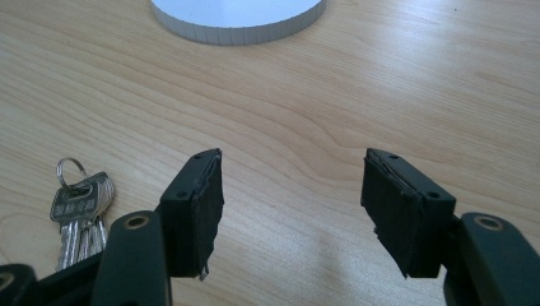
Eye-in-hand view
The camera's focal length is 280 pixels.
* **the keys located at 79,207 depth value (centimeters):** 14
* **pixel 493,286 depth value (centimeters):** 5
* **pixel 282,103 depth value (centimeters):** 19
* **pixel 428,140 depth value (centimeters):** 17
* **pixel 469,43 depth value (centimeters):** 22
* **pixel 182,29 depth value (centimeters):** 22
